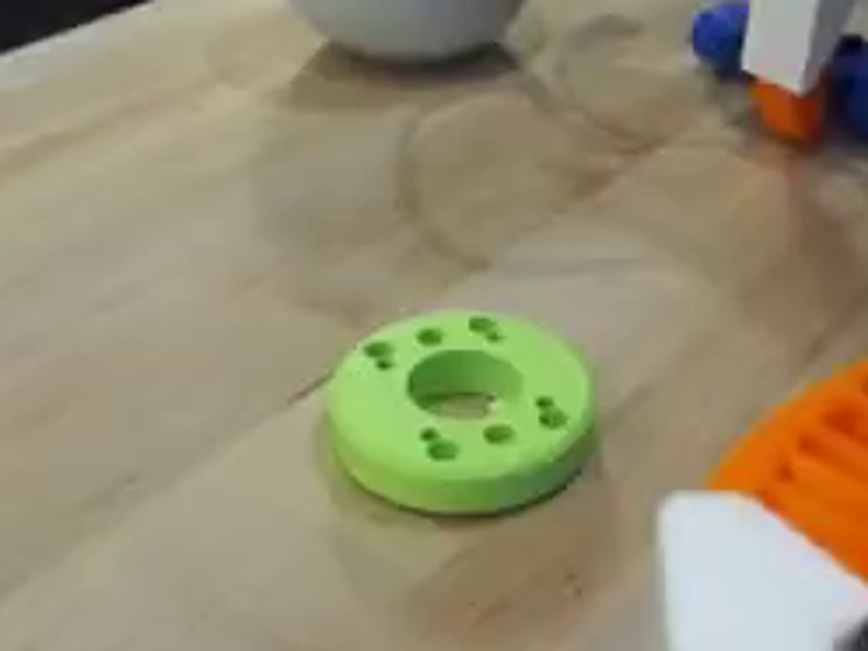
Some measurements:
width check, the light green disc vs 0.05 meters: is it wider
Yes
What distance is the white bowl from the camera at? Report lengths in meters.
0.614 meters
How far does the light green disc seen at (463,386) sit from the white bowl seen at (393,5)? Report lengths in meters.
0.253 meters
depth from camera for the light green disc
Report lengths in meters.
0.443 meters
